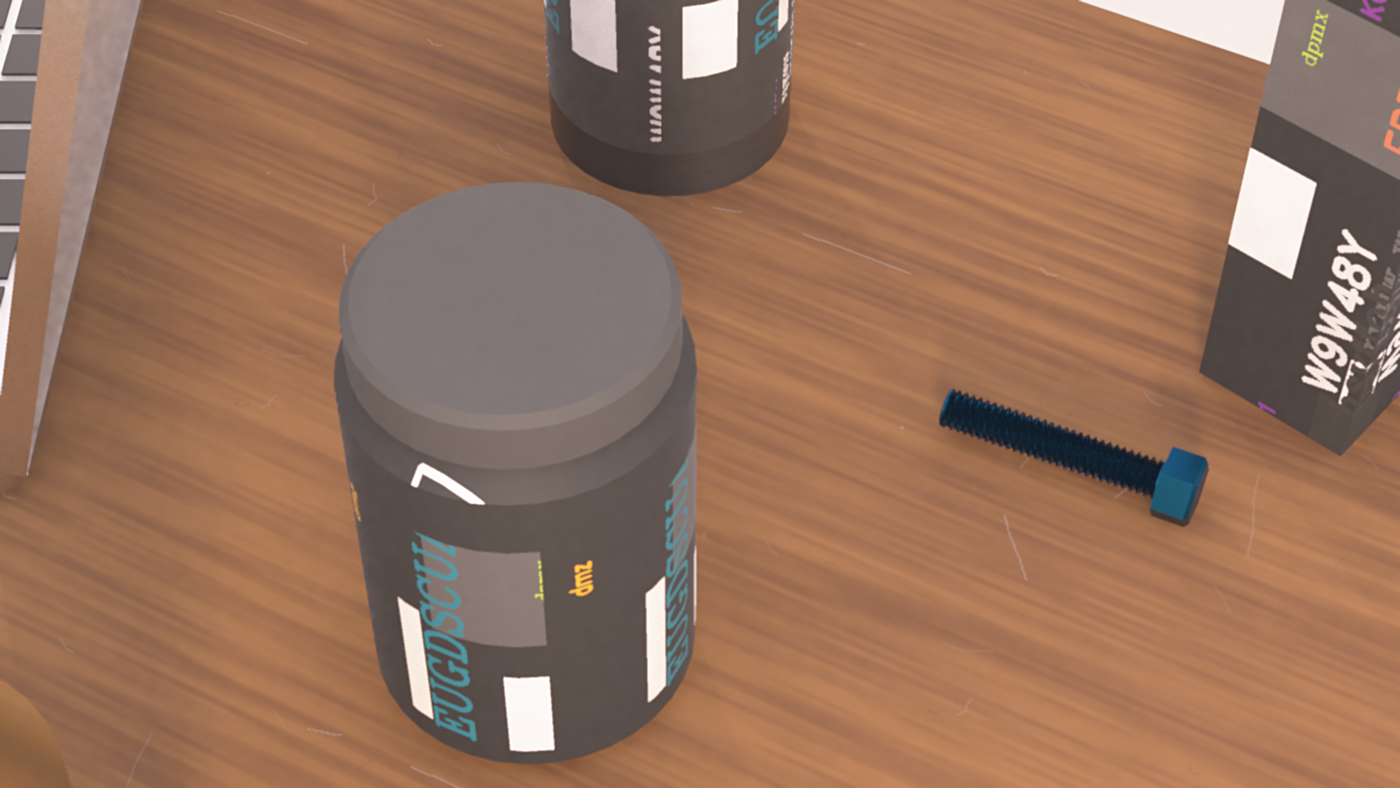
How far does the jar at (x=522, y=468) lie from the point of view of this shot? 45.8 cm
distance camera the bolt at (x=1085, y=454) 57.9 cm
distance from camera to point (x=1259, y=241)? 56.9 cm
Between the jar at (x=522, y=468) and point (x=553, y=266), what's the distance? 4.2 cm
